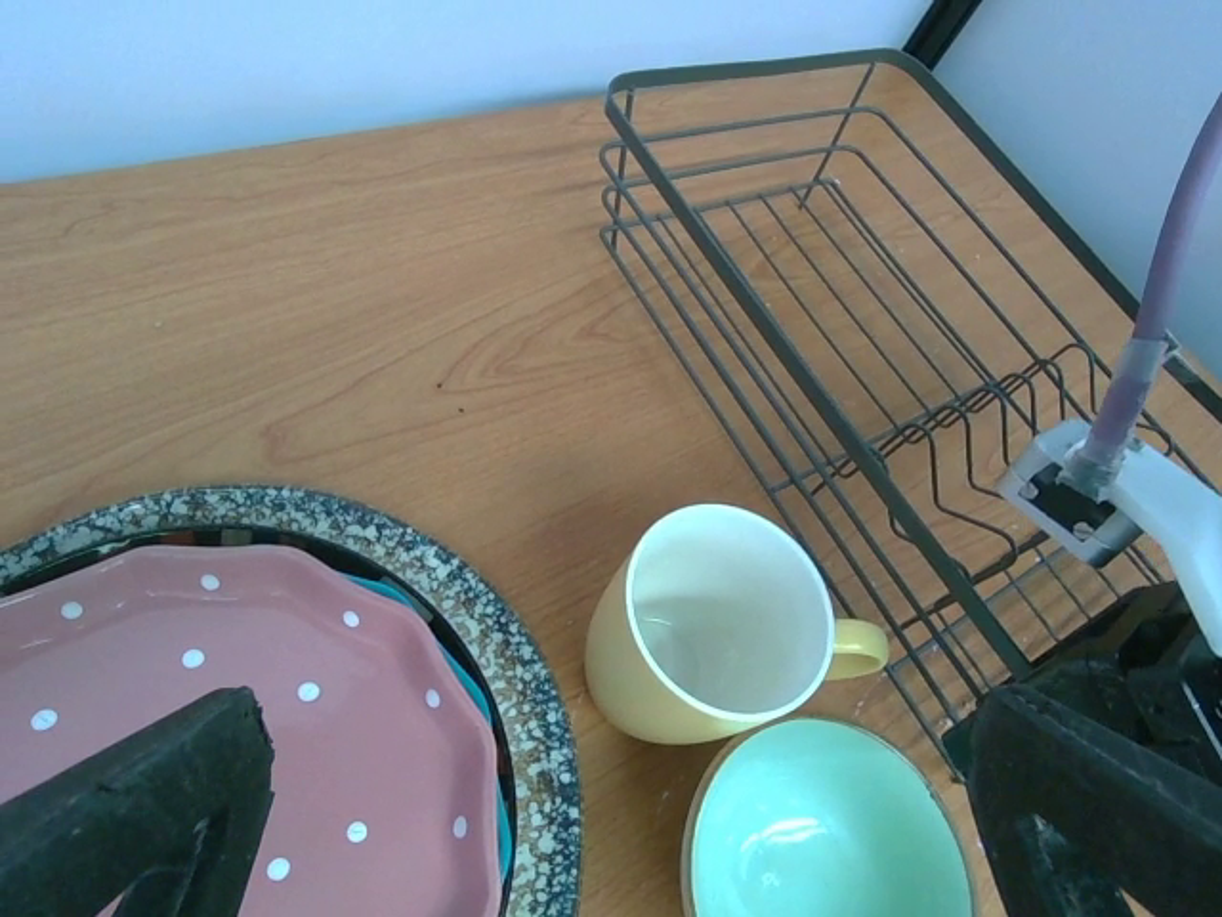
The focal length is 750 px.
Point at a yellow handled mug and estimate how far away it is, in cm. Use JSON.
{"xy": [715, 635], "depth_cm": 34.3}
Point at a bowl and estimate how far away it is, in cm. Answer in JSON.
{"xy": [812, 820], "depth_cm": 31.2}
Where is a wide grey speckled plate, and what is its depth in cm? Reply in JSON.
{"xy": [545, 887], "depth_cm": 28.4}
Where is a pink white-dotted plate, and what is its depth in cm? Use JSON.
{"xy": [384, 772], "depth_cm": 25.5}
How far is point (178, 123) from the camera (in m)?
0.42
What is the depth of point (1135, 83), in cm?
63.2
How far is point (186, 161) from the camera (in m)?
0.42
